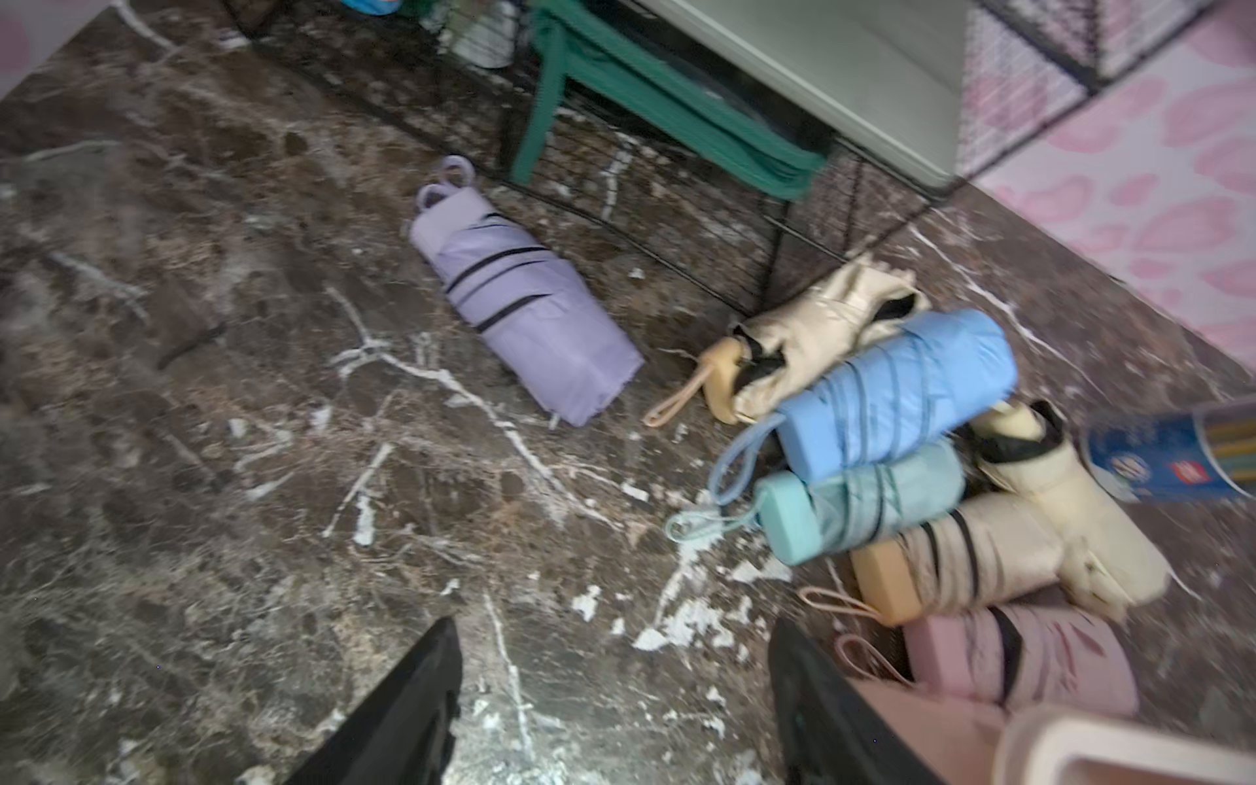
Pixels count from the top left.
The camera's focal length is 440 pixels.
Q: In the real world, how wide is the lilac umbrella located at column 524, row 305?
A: Roughly 6.7 cm.
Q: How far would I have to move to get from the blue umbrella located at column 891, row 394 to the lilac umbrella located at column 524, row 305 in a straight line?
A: Roughly 23.3 cm.
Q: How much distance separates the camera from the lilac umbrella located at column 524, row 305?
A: Roughly 26.0 cm.
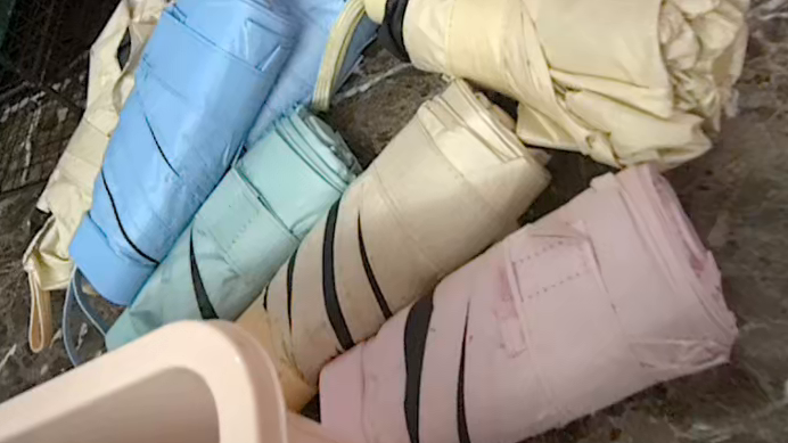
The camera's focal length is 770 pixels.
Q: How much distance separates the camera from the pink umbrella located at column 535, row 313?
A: Roughly 25.4 cm.
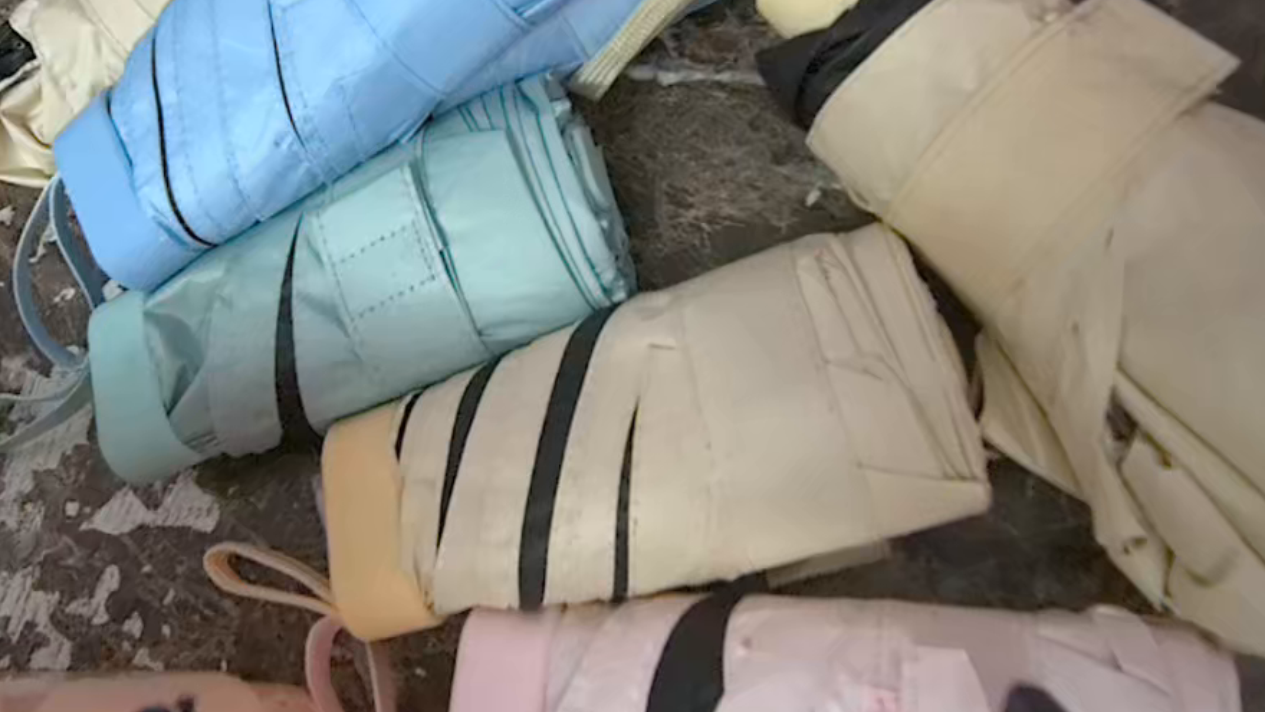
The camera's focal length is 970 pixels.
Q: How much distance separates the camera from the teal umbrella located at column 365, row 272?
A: Roughly 24.9 cm.
